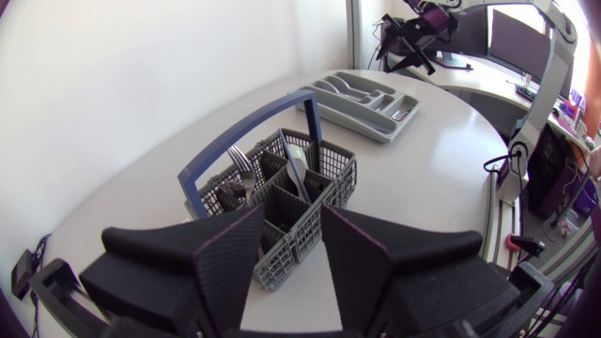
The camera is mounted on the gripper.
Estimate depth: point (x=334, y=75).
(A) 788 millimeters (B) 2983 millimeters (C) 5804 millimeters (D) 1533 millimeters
A
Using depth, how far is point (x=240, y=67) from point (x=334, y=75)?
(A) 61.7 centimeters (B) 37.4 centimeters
B
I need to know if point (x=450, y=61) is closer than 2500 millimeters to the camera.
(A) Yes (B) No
A
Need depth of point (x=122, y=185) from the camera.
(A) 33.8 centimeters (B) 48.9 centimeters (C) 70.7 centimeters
B
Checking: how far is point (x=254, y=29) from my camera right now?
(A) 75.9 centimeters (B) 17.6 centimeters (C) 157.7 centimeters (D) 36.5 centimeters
A
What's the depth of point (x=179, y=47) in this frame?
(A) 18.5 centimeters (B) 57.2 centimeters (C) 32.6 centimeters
B
